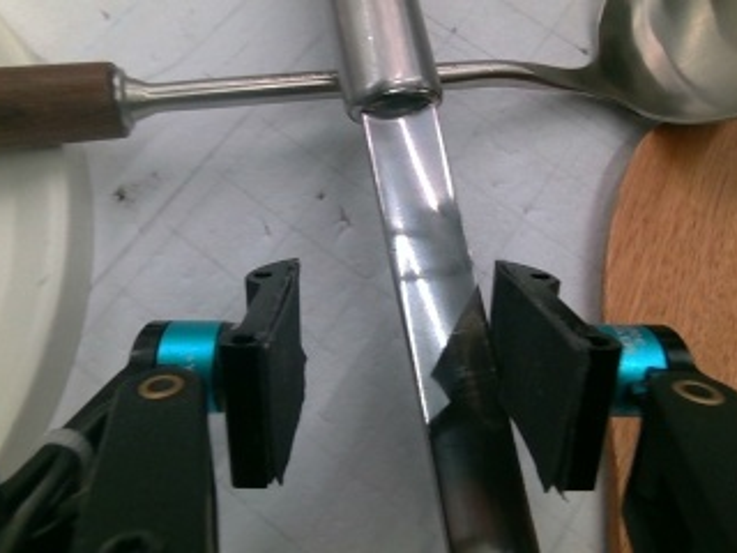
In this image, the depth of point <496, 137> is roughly 5.6 inches.
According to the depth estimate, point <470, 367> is 3.5 inches from the camera.
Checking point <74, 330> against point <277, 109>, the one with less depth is point <74, 330>.
